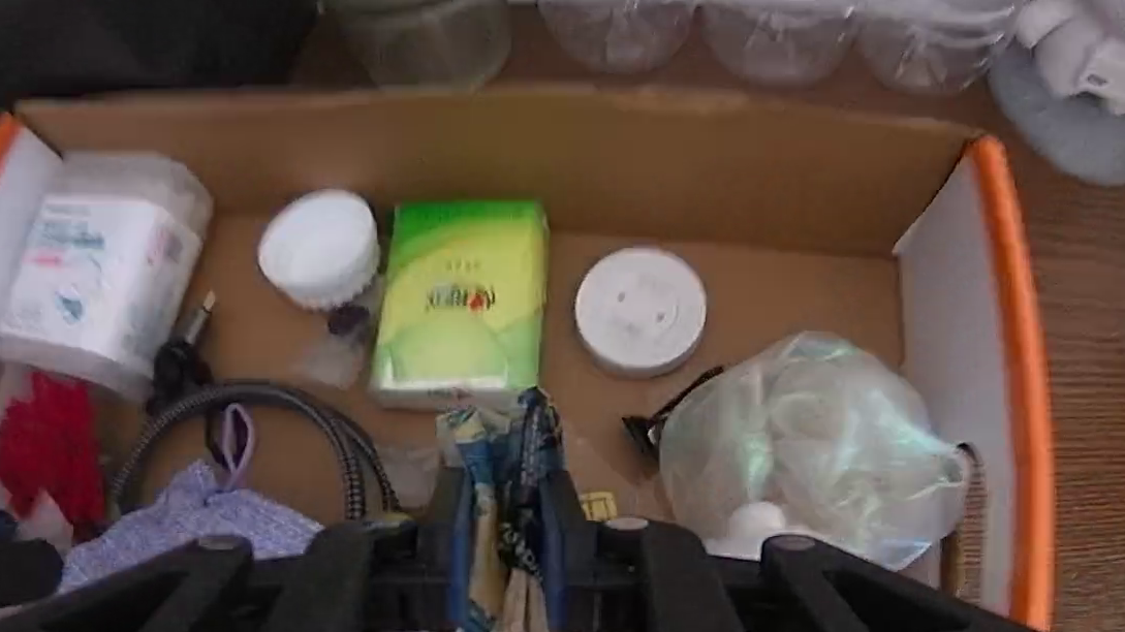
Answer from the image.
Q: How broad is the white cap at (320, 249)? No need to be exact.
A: 4 cm
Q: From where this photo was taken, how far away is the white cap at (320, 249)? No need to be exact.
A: 25 cm
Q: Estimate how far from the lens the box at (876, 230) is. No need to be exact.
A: 22 cm
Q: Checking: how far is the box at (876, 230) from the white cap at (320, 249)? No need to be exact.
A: 18 cm
